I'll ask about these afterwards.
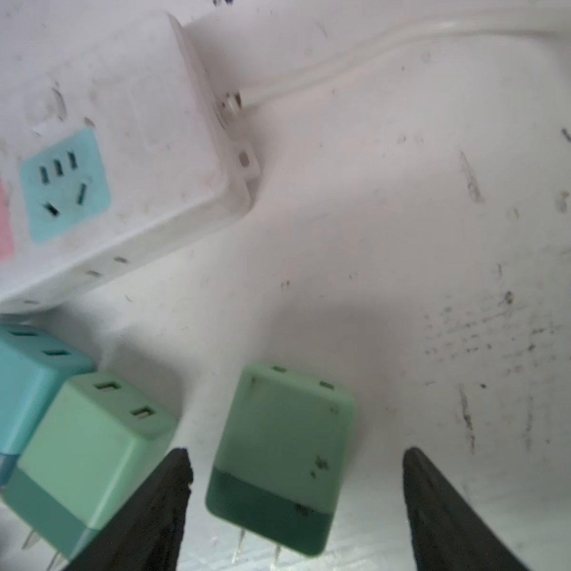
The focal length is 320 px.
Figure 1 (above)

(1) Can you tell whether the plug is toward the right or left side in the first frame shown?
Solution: left
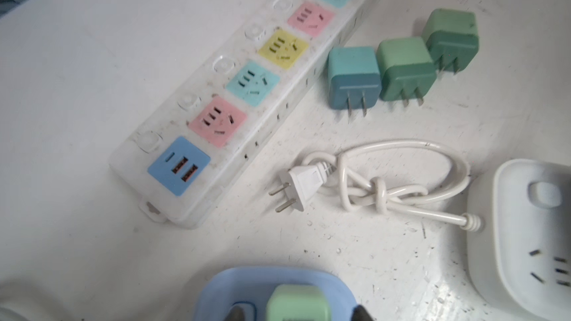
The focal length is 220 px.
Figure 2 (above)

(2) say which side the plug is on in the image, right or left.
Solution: right
